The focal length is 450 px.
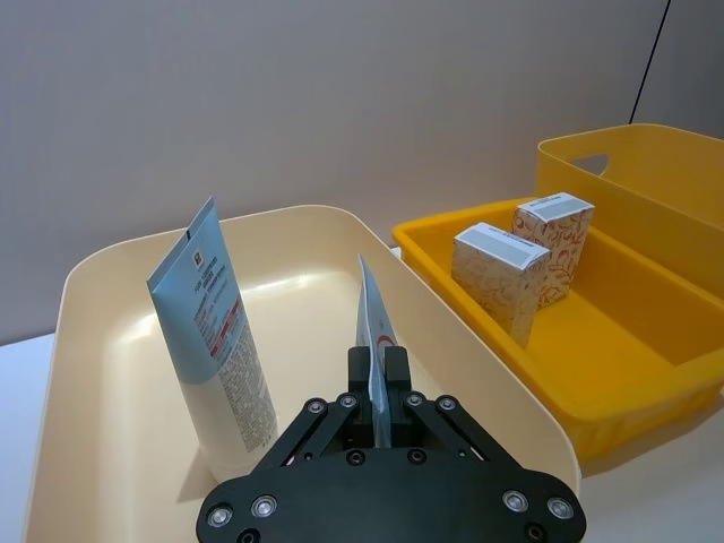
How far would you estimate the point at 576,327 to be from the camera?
40.5cm

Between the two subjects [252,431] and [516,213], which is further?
[516,213]

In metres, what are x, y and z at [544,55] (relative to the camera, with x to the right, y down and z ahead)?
(0.201, -0.238, 0.483)

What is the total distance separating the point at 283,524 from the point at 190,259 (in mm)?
136

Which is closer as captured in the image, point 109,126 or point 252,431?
point 252,431

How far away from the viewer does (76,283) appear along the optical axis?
35.3 centimetres

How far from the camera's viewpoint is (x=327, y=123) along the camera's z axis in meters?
0.424

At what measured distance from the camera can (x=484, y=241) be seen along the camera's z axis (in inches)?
13.24

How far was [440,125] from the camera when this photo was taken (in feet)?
1.561

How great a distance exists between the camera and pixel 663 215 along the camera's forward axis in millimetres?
354

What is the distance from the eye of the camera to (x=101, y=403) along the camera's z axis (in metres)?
0.324

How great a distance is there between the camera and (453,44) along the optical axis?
17.06 inches

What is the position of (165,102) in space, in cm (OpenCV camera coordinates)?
(-15.9, -13.9, 35.9)

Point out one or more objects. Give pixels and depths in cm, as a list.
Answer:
- cream bin [103,375]: 34.9 cm

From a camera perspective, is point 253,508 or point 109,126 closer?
point 253,508

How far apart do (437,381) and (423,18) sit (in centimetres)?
32.5

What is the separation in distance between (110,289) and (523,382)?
1.132 feet

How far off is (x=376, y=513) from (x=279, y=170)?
1.213 feet
